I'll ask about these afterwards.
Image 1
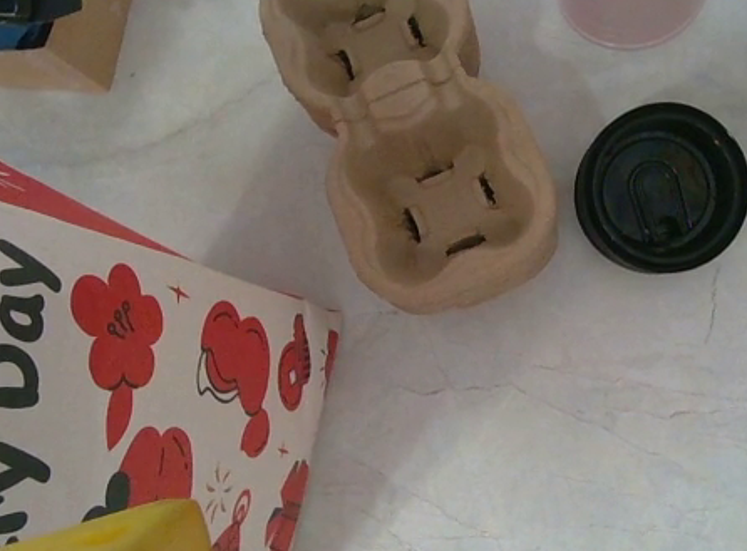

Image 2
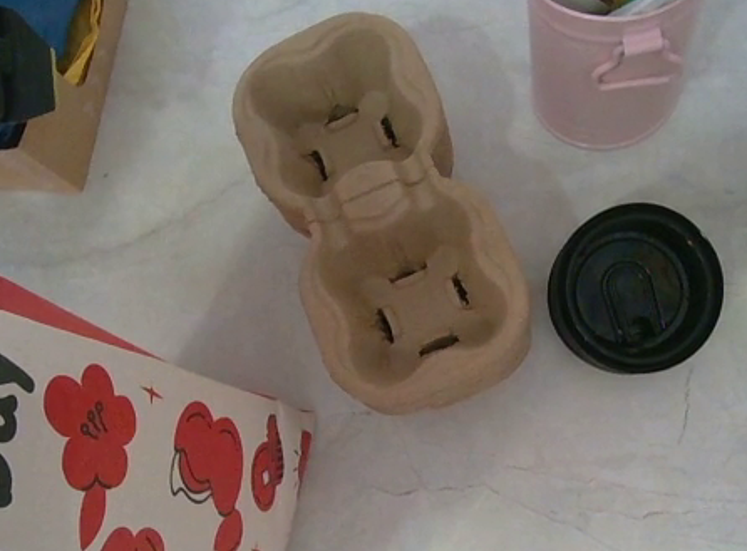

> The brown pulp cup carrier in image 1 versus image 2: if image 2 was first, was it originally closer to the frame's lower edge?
Yes
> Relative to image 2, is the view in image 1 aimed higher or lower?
Lower
